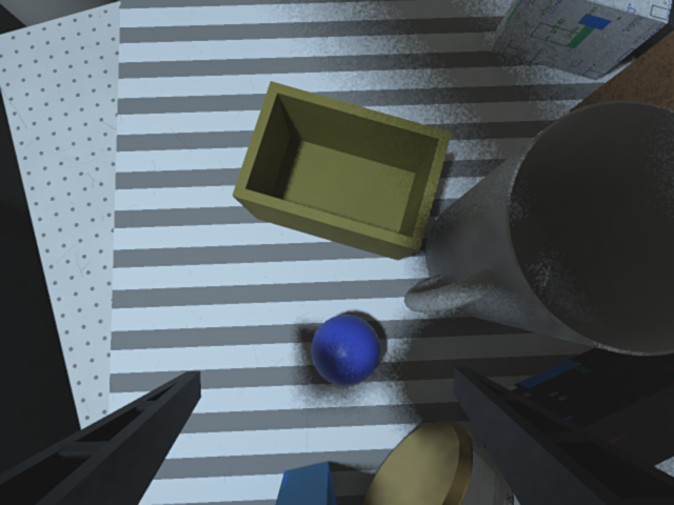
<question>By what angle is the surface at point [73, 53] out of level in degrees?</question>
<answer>About 0°.</answer>
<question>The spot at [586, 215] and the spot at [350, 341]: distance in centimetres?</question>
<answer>About 16 cm.</answer>
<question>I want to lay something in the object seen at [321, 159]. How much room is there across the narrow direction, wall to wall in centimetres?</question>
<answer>About 6 cm.</answer>
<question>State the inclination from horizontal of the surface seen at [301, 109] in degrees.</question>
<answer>About 90°.</answer>
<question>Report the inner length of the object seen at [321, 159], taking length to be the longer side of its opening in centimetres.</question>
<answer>About 9 cm.</answer>
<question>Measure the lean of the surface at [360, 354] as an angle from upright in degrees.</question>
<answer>About 68°.</answer>
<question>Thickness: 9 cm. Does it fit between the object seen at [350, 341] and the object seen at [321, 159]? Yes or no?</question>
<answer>No.</answer>
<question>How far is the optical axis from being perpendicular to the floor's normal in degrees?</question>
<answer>About 84°.</answer>
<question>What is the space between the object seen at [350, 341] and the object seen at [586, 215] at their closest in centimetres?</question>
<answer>About 3 cm.</answer>
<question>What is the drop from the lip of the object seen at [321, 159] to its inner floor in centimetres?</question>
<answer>About 6 cm.</answer>
